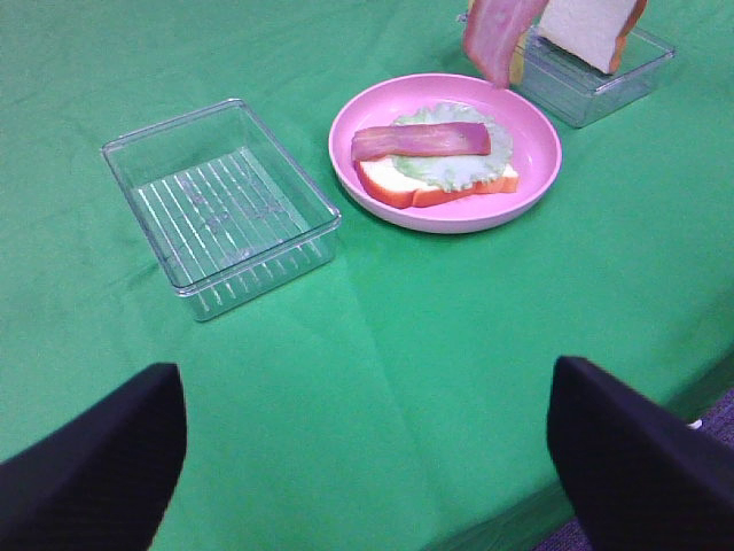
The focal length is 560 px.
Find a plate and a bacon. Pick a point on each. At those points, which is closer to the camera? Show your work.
Plate: pixel (398, 96), depth ≈ 58.2 cm
Bacon: pixel (444, 138), depth ≈ 51.7 cm
Depths: 51.7 < 58.2
Closer: bacon
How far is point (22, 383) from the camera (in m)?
0.395
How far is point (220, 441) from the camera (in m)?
0.368
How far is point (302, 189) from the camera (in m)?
0.476
